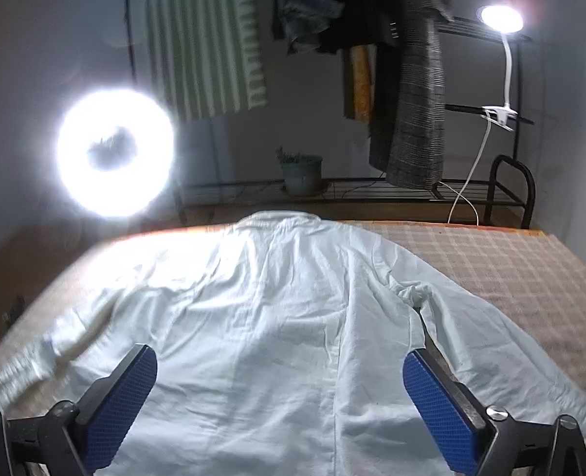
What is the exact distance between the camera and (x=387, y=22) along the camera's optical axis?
52.0cm

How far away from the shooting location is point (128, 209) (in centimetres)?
54.4

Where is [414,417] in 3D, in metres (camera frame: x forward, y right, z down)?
(0.198, 0.103, 0.145)

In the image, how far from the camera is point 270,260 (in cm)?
42.2

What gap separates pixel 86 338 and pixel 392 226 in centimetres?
49.8

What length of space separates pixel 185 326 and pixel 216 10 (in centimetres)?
84.3

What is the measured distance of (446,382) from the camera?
0.260ft

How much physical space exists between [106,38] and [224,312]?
0.958 meters

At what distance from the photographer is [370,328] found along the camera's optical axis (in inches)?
11.40

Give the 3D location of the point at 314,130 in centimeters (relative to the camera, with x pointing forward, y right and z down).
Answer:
(116.8, 9.0, -44.1)

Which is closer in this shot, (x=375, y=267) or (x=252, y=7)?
(x=375, y=267)

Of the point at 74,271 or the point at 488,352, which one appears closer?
the point at 488,352

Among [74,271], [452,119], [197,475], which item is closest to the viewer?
[197,475]

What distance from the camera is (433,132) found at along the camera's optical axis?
2.086ft

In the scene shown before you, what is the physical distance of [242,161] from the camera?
4.115 ft

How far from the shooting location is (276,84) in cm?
107.0

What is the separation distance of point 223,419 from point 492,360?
0.266 metres

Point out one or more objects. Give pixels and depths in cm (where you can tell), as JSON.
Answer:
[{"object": "checked mat", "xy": [543, 272]}, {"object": "white long-sleeved shirt", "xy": [275, 360], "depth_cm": 26.9}, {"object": "clip lamp", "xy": [502, 19]}, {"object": "potted plant", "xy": [302, 173], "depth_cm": 85.6}]
